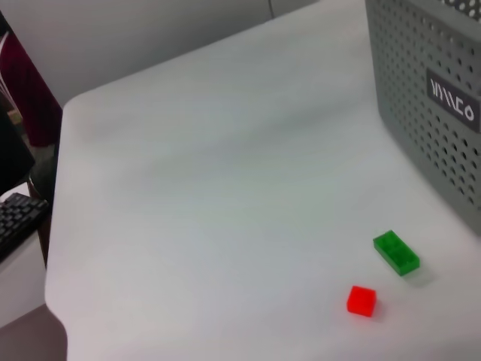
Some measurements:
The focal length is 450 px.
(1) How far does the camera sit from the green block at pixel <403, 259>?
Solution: 31.2 cm.
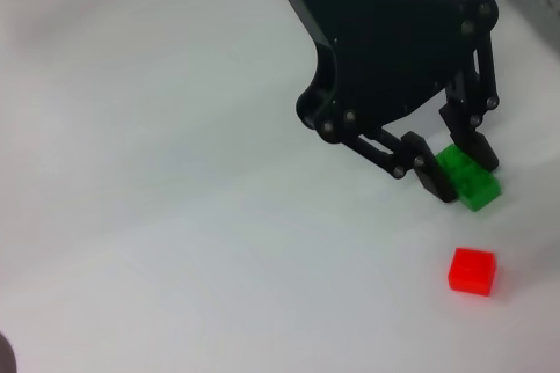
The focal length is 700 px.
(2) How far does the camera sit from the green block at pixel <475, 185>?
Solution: 30.9 cm.
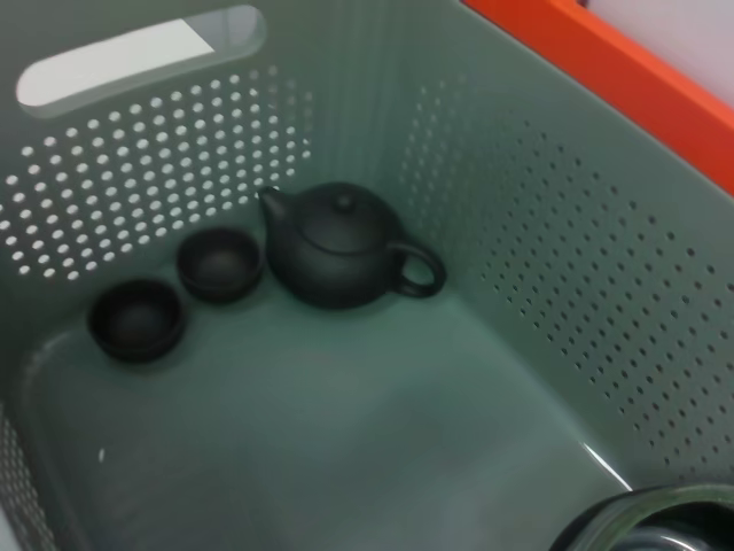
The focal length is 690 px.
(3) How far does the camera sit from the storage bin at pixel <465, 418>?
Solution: 36.7 cm.
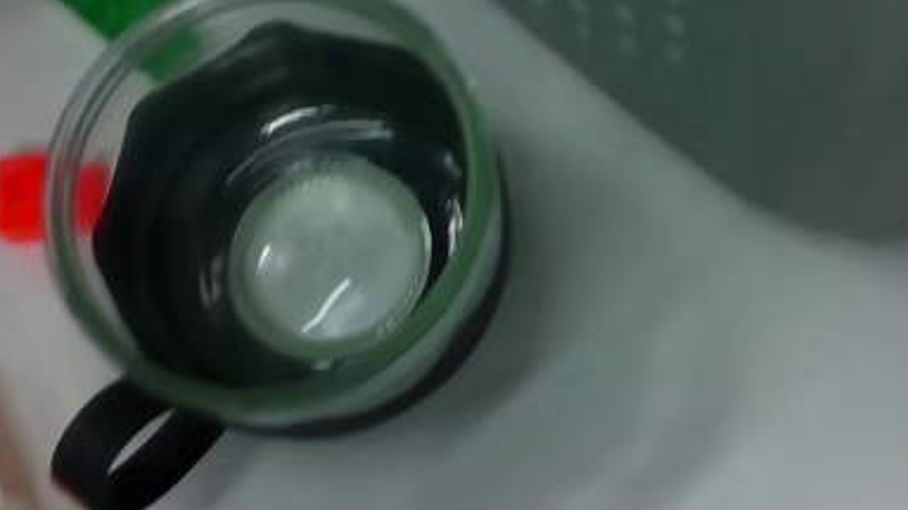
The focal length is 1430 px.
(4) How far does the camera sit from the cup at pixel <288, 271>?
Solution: 27.4 cm.
